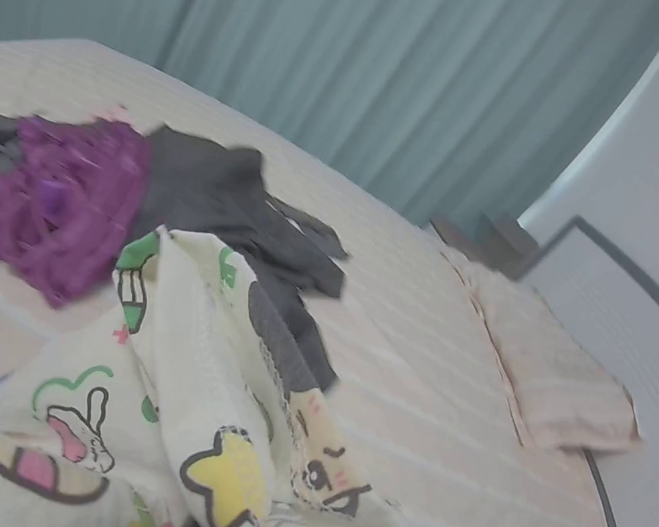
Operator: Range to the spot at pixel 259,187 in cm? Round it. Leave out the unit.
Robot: 45
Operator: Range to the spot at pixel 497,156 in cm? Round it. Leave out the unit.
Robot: 157
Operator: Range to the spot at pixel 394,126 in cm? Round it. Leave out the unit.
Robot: 149
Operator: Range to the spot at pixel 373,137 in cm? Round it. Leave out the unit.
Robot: 152
